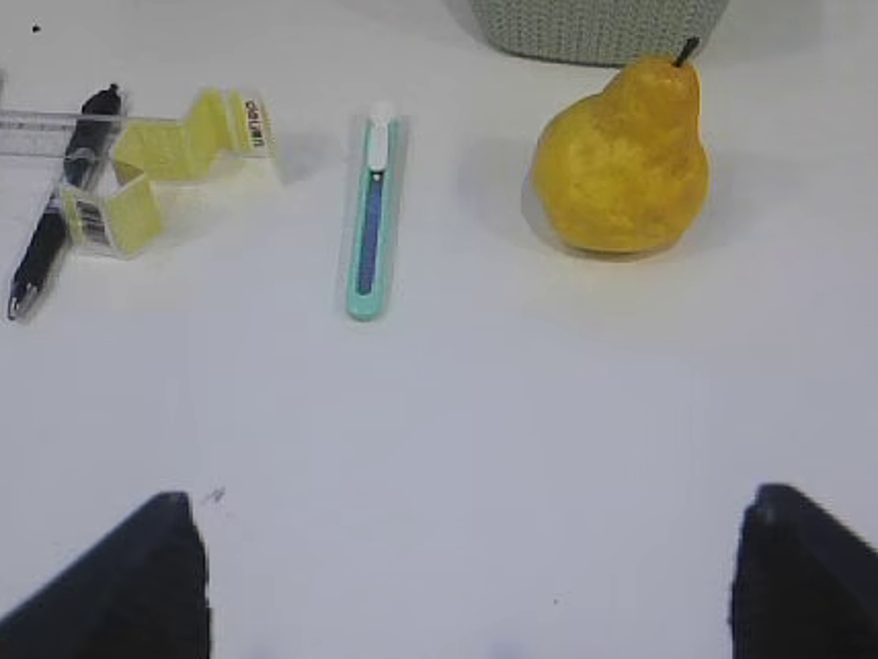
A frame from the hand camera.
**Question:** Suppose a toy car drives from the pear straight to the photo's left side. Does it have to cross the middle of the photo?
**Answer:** yes

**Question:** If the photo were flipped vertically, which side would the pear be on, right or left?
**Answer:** right

